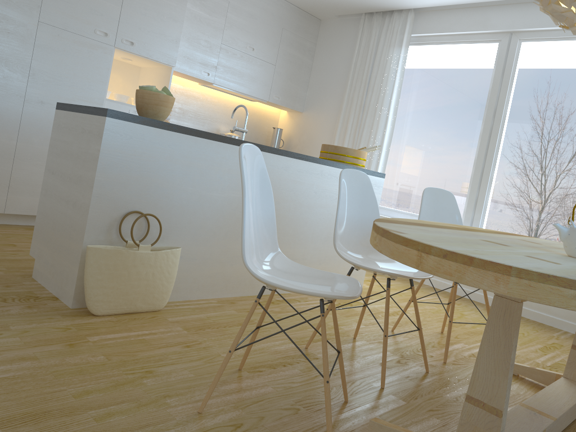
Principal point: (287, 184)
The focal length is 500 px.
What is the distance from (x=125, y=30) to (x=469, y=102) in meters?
3.22

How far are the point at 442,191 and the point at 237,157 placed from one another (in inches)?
51.3

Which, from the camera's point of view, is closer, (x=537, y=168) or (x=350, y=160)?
(x=350, y=160)

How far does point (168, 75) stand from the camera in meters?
4.58

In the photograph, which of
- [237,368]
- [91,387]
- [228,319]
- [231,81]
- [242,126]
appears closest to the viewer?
[91,387]

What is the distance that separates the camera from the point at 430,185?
499 centimetres

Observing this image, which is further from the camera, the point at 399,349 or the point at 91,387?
the point at 399,349

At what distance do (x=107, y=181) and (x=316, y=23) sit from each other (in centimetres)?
436

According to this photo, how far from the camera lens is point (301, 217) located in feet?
11.1

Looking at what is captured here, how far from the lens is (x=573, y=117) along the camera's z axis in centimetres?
417

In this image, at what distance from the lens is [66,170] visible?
8.30 ft

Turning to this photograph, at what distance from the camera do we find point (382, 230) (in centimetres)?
139

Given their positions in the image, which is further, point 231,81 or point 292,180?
point 231,81

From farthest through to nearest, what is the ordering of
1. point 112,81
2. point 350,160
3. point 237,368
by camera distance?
point 112,81 > point 350,160 > point 237,368

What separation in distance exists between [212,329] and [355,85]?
3.81m

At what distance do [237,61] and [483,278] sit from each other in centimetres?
457

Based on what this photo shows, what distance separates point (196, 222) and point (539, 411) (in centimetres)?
183

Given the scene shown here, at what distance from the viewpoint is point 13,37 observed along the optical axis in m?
3.58

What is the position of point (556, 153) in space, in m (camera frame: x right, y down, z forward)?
(2.28, -0.26, 4.23)

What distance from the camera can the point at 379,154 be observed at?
525 cm

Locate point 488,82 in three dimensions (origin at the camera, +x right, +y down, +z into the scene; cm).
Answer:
(189, -96, 469)

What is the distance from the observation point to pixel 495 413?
1.47m

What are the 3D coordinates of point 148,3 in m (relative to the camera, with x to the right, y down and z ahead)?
(-1.20, -1.55, 4.26)
